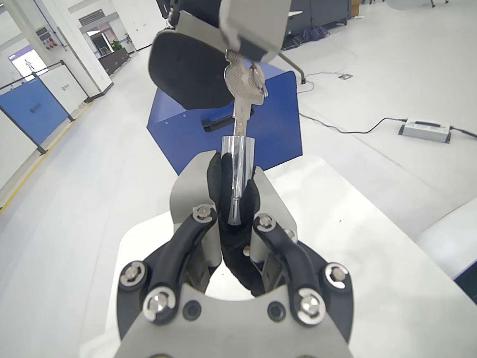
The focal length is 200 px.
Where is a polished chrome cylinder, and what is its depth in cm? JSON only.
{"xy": [241, 147], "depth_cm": 10.8}
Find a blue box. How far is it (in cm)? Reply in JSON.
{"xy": [178, 132], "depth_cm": 52.7}
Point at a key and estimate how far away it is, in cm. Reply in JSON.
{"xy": [245, 82], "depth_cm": 11.2}
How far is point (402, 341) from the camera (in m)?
0.243
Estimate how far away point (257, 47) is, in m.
0.084
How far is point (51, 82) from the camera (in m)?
3.977
